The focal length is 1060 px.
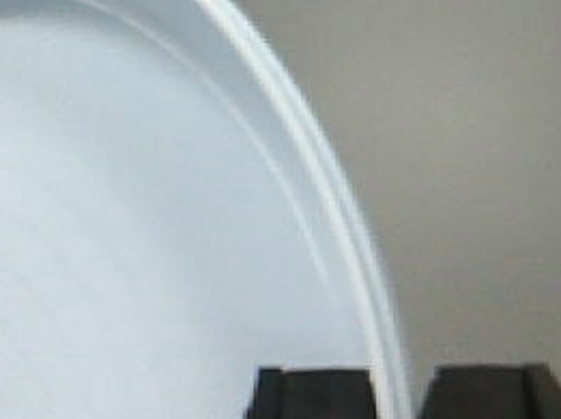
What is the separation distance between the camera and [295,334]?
0.137 metres

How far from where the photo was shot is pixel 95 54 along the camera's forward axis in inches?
6.25

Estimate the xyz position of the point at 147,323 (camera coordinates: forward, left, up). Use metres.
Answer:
(0.165, 0.020, -0.017)

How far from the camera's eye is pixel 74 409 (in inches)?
6.60

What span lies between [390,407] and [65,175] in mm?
85

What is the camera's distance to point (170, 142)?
153mm

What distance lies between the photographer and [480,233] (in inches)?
52.79

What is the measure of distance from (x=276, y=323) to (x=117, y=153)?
0.041 meters

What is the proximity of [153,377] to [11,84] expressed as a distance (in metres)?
0.052

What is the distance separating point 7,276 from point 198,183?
0.137 feet

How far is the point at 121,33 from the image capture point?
0.151m

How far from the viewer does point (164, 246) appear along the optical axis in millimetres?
163

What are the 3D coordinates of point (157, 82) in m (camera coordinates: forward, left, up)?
(0.150, 0.017, 0.018)

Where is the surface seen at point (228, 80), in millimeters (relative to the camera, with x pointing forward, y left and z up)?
(137, 6, 16)

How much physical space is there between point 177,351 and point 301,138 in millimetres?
54

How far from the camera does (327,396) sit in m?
0.105

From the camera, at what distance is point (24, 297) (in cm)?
17.4
